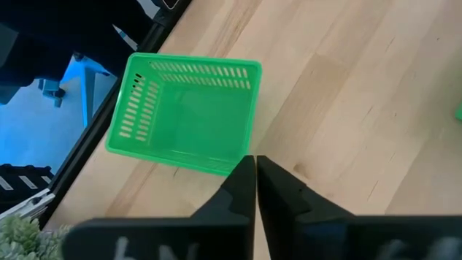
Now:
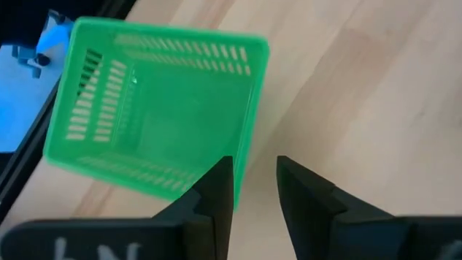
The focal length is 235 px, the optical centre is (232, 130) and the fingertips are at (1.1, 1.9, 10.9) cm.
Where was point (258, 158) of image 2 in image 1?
[256, 151]
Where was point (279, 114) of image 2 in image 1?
[270, 118]
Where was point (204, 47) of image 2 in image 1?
[218, 69]
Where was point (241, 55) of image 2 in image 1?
[244, 74]
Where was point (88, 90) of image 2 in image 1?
[134, 102]
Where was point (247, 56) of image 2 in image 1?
[247, 75]
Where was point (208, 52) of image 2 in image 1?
[221, 73]
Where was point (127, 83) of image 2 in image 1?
[159, 98]
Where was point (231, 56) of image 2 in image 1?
[236, 75]
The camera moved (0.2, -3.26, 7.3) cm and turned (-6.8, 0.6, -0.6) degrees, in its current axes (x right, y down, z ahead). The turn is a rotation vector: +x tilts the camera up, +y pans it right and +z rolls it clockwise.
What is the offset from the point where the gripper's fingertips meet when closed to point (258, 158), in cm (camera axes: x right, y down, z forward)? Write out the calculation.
In image 1: (256, 151)
Lens distortion: small
With the camera's turn undone = (256, 151) rotated by (6.8, -0.6, 0.6) degrees = (253, 123)
Parallax in y = 123 - 158 = -35 px
Pixels from centre = 123 - 130 = -7 px
Depth = (focal length * move down - pixels from centre * move ahead) / parallax = (235 * (-3.26) - (-7) * 7.3) / (-35) = (-766.1 - (-51.1)) / (-35) = -715 / (-35) = 20.4 cm
Right of the camera = (x - centre x) * depth / focal length = (258 - 232) * 20.4 / 235 = 2.3 cm
Down from the camera = (y - centre y) * depth / focal length = (158 - 130) * 20.4 / 235 = 2.4 cm
Offset = (right, down, depth) - fingertips = (2.3, 2.4, 20.4) - (1.1, 1.9, 10.9) = (1.2, 0.5, 9.5) cm
If I closed now, would that point be between the fingertips? no
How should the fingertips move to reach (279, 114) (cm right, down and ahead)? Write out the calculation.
In image 1: (270, 118)
Lens distortion: small
With the camera's turn undone = (270, 118) rotated by (6.8, -0.6, 0.6) degrees = (268, 90)
Parallax in y = 90 - 114 = -24 px
Pixels from centre = 90 - 130 = -40 px
Depth = (focal length * move down - pixels from centre * move ahead) / parallax = (235 * (-3.26) - (-40) * 7.3) / (-24) = (-766.1 - (-292)) / (-24) = -474.1 / (-24) = 19.8 cm
Right of the camera = (x - centre x) * depth / focal length = (279 - 232) * 19.8 / 235 = 4.0 cm
Down from the camera = (y - centre y) * depth / focal length = (114 - 130) * 19.8 / 235 = -1.3 cm
Offset = (right, down, depth) - fingertips = (4.0, -1.3, 19.8) - (1.1, 1.9, 10.9) = (2.9, -3.2, 8.9) cm
If I closed now, would that point be between the fingertips? no
